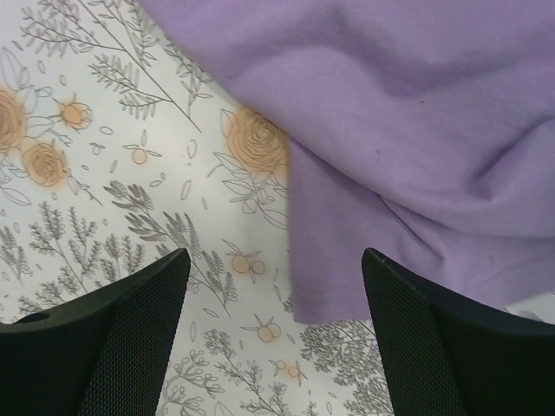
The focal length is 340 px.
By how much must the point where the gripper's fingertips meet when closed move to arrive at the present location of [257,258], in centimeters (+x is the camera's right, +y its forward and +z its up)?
(-1.1, 5.6, -0.9)

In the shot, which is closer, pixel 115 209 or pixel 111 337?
pixel 111 337

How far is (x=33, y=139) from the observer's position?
0.212m

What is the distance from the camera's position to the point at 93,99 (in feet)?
0.664

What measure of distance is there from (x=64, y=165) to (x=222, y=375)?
168 millimetres

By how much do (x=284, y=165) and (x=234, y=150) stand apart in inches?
1.19

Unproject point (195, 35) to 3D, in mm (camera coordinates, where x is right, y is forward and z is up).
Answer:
(-44, 183, 96)

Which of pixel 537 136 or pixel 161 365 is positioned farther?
pixel 537 136

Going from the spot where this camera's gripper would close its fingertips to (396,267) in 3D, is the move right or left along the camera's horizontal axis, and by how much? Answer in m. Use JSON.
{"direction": "right", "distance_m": 0.042}

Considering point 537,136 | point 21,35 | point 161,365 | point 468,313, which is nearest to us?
point 468,313

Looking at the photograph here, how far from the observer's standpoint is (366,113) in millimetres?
182

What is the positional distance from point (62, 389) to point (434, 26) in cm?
20.8

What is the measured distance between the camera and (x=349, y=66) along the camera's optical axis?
0.181 metres

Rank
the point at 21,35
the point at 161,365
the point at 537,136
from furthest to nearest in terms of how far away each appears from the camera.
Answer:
1. the point at 21,35
2. the point at 537,136
3. the point at 161,365

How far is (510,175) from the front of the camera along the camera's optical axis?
0.162 m

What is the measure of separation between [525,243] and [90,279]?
26.3cm

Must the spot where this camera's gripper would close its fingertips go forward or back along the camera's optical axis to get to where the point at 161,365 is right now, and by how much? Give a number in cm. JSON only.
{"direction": "back", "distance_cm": 3.4}

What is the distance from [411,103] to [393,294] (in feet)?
0.379

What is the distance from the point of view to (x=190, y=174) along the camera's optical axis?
202mm

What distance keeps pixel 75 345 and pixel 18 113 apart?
8.15 inches

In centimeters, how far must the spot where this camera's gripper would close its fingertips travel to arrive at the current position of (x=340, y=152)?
6.3

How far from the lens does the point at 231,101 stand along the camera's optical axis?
19.3 cm

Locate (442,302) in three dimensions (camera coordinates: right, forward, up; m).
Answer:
(0.042, 0.086, -0.023)

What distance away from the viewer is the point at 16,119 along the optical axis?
0.691ft

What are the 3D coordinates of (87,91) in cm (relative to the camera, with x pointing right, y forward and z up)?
(-11.4, 20.2, 7.2)

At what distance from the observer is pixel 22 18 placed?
20.0 cm

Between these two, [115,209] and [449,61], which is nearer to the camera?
[449,61]
